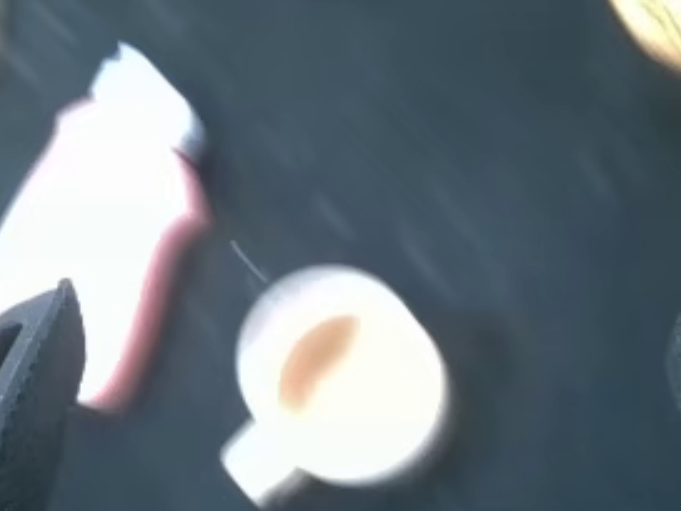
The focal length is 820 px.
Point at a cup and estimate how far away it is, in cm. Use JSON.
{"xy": [339, 361], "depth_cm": 25.1}
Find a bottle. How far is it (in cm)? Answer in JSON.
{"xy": [106, 216], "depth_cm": 28.1}
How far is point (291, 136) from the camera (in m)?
0.30
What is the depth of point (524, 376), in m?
0.26
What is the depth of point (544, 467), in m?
0.26
